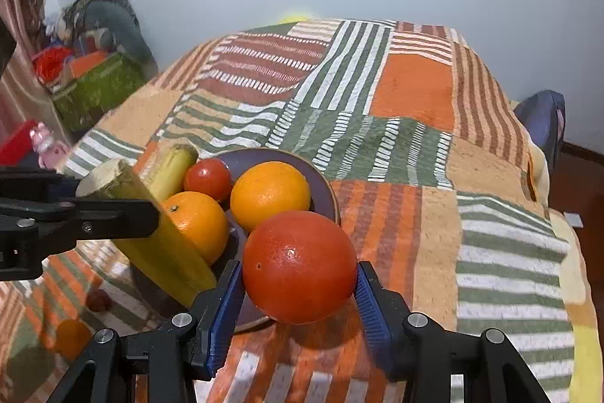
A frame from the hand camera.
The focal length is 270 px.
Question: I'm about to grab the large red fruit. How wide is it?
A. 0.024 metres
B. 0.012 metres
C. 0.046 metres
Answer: C

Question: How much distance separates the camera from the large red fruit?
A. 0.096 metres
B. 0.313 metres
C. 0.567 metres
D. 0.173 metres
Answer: A

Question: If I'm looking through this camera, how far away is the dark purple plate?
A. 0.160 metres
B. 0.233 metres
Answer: B

